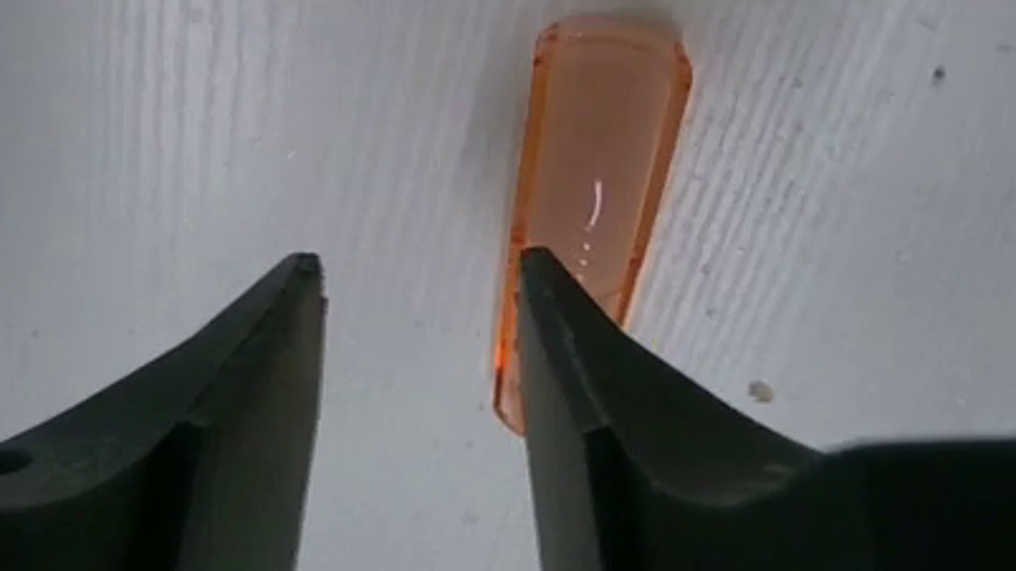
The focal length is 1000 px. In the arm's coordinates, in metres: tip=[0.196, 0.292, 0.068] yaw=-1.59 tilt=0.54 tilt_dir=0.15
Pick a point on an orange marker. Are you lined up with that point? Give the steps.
Orange marker: pixel (597, 162)
Going straight down, the gripper lands at: (452, 166)
Error right in the image ≈ 0.027 m
Error up in the image ≈ 0.006 m
Image right, in the arm's axes = (cos(yaw), sin(yaw)) = (cos(-1.59), sin(-1.59)) = (-0.019, -1.000)
Image up, in the arm's axes = (-sin(yaw), cos(yaw)) = (1.000, -0.019)
Move = error right × image right + error up × image up = 0.027 × (-0.019, -1.000) + 0.006 × (1.000, -0.019) = (0.005, -0.027) m
Target = tip + move = (0.196, 0.292) + (0.005, -0.027) = (0.201, 0.265) m
Distance to move = √(0.005² + (-0.027)²) = 0.027 m
Lined up (within 0.02 m)? 0.027 ≥ 0.02, so no
